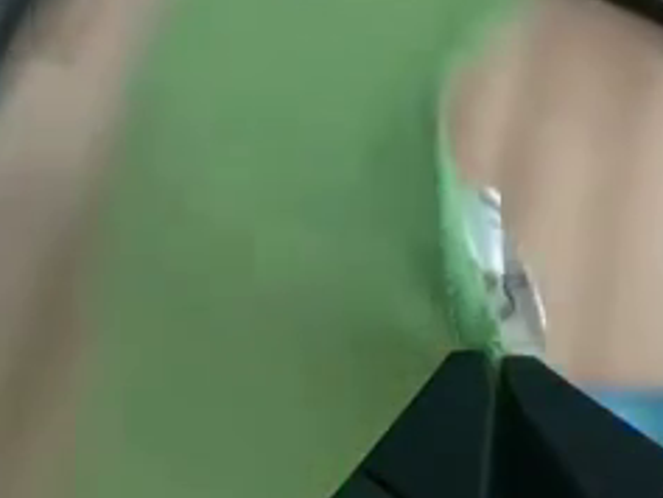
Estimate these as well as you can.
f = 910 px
(1) Seen from the camera, which is farther off, the spot at pixel (465, 15) or the spot at pixel (1, 6)? Answer in a sentence.
Solution: My answer is the spot at pixel (1, 6).
(2) Seen from the camera, which is farther off, the spot at pixel (309, 74) or the spot at pixel (580, 205)? Answer in a sentence.
Solution: My answer is the spot at pixel (580, 205).
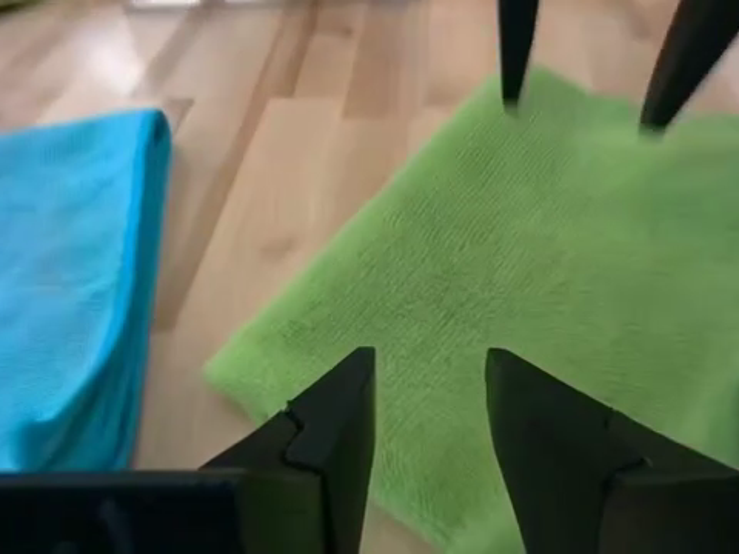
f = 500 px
(3) Seen from the camera, which is farther off, the spot at pixel (458, 106) or the spot at pixel (354, 320)? Answer in a sentence.
Solution: My answer is the spot at pixel (458, 106).
(4) Seen from the camera, which is farther off, the spot at pixel (268, 137) or the spot at pixel (679, 379)? Answer in a sentence.
Solution: My answer is the spot at pixel (268, 137).
